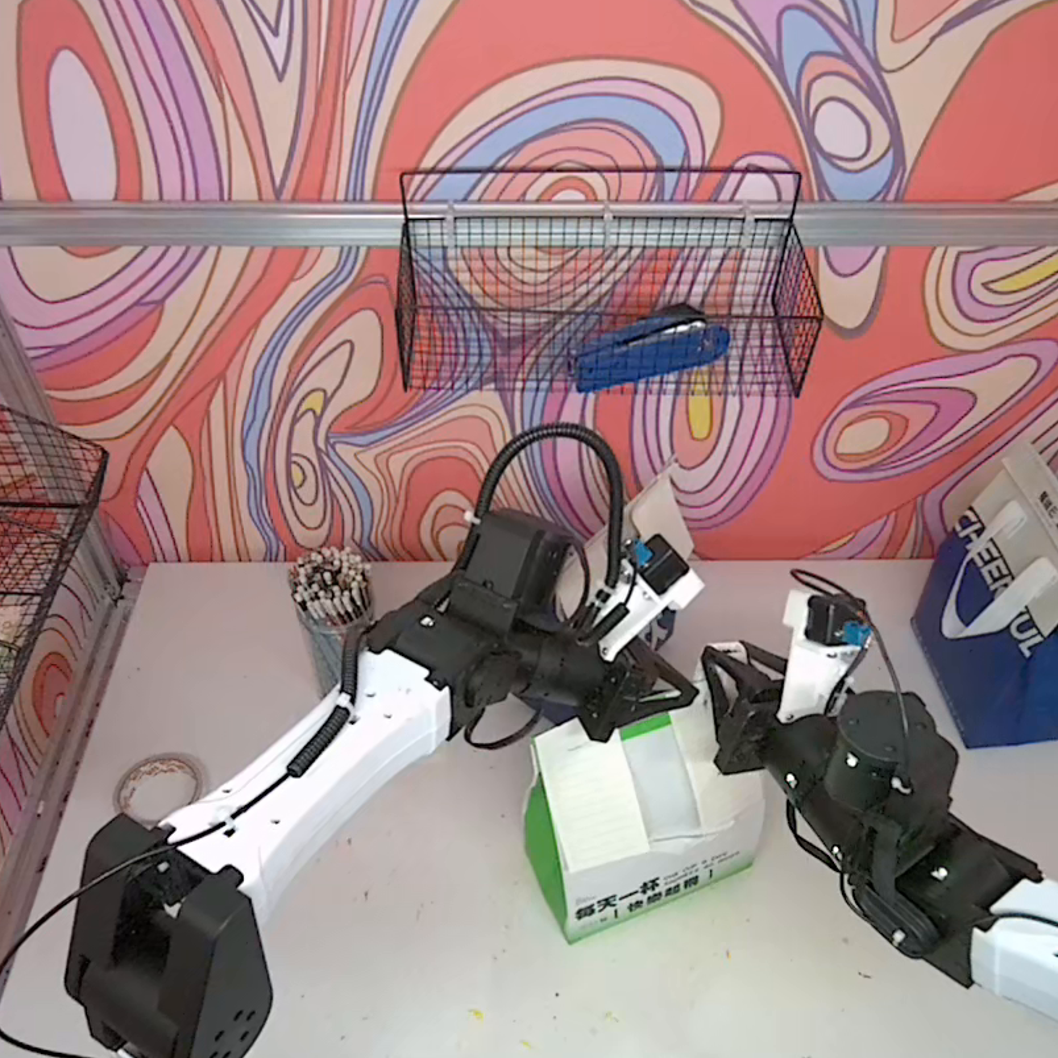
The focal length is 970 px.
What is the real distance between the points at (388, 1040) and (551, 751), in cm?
32.5
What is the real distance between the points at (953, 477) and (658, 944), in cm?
67.7
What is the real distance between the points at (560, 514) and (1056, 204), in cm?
60.2
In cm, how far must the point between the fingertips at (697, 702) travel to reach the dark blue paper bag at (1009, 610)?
38.9
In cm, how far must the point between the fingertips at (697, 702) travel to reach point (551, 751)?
12.3
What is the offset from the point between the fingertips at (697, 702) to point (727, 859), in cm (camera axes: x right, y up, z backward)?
5.3, -15.3, -14.0
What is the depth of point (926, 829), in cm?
61.2
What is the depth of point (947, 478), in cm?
116.7
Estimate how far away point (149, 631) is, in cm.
119.4
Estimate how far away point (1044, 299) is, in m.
0.993
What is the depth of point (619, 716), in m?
0.729
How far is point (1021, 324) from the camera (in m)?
1.012
